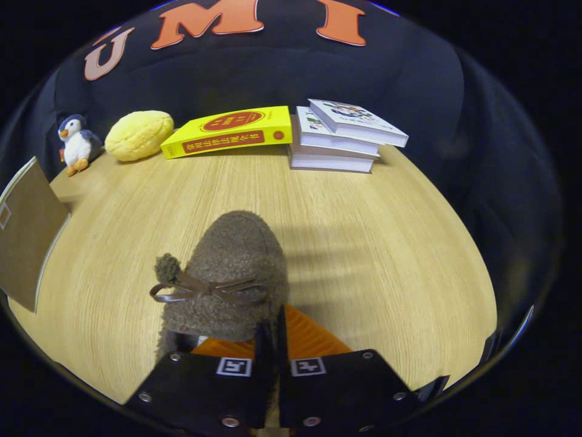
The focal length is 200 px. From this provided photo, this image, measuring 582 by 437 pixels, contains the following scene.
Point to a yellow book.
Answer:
(230,132)

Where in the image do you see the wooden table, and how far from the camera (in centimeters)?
(376,243), 22.8 centimeters

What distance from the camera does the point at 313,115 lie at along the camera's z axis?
1.346 ft

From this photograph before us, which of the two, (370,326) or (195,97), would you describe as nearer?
(370,326)

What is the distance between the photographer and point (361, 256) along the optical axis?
0.699 feet

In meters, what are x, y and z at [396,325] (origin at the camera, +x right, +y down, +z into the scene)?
(0.108, 0.118, 0.149)

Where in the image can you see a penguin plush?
(75,144)

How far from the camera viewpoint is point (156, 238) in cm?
21.2

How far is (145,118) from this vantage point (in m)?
0.293

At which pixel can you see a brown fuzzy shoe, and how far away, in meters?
(230, 267), 0.128 meters

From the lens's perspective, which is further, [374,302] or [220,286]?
[374,302]

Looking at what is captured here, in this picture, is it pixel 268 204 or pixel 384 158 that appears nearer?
pixel 268 204

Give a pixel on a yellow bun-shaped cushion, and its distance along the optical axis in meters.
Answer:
(139,135), 0.294 meters

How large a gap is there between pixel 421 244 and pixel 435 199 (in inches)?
6.26

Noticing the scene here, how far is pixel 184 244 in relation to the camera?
210 mm

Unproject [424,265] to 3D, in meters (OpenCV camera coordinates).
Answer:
(0.170, 0.065, 0.204)

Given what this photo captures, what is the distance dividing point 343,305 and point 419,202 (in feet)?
0.851

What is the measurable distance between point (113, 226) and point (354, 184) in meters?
0.404

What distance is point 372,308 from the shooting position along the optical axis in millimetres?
165

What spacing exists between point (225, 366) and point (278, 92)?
0.669 meters

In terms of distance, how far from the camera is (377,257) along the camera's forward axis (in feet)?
0.697

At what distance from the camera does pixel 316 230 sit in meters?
0.240
